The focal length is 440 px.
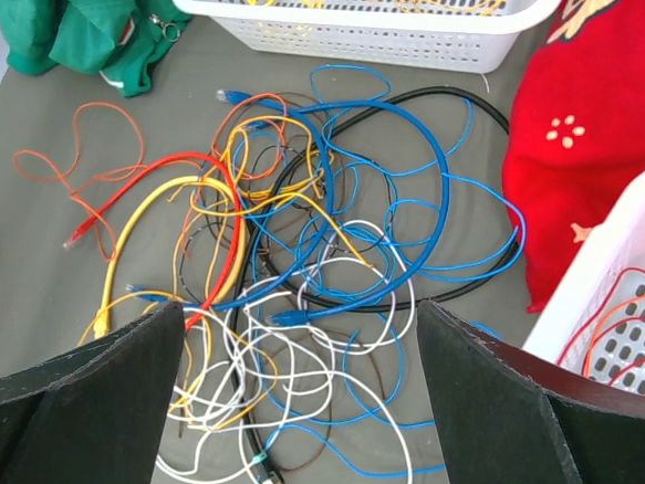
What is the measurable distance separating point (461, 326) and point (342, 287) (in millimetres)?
277

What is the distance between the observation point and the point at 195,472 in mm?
372

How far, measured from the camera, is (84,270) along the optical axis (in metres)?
0.48

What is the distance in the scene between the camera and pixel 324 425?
360mm

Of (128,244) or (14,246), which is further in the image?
(14,246)

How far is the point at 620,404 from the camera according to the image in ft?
0.22

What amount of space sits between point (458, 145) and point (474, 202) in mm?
57

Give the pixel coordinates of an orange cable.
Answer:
[610, 314]

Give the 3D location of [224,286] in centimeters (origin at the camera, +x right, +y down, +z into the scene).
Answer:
(-9.3, 4.2, 40.7)

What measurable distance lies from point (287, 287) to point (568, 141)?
0.834 feet

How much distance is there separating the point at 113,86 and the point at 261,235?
0.31 m

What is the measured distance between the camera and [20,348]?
0.47m

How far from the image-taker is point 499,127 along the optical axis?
397 mm

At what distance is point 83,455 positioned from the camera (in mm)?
79

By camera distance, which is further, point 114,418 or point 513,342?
point 513,342

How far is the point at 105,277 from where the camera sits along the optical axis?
0.47 metres

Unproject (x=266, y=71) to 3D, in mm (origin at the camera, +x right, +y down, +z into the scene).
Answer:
(-64, -193, 491)

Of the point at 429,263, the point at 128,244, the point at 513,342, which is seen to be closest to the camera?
the point at 513,342
